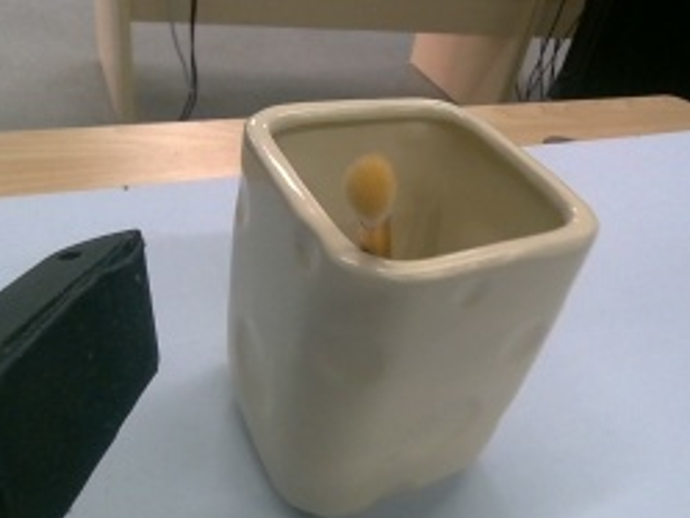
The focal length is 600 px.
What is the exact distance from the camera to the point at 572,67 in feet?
4.959

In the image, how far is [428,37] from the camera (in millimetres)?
2304

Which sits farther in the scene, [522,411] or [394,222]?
[522,411]

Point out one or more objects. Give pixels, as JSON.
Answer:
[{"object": "small wooden stick", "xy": [369, 200]}]

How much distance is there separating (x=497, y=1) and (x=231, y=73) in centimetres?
92.7

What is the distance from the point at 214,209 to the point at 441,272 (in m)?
0.209

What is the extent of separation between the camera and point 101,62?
1964 millimetres

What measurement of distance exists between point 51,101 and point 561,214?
1.937m

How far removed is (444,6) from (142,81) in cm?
96.1

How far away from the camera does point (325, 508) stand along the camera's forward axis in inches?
7.41

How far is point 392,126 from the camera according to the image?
0.195 metres

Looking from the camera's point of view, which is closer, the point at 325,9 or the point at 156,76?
the point at 325,9

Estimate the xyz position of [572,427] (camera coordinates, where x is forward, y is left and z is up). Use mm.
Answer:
(243, -94, -70)

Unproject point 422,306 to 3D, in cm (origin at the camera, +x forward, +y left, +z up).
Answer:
(13.4, -1.8, -1.0)

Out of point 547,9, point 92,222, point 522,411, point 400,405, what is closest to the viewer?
point 400,405

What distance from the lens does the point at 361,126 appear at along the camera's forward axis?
7.47 inches

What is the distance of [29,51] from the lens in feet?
6.660

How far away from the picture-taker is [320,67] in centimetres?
224.4
